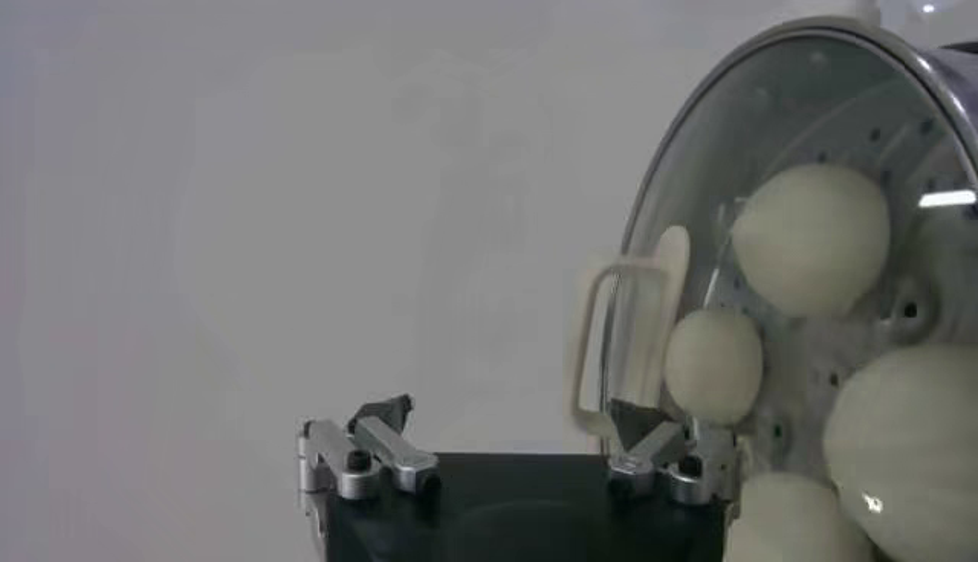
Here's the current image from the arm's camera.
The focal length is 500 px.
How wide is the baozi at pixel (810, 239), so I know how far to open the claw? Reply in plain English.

About 6.5 centimetres.

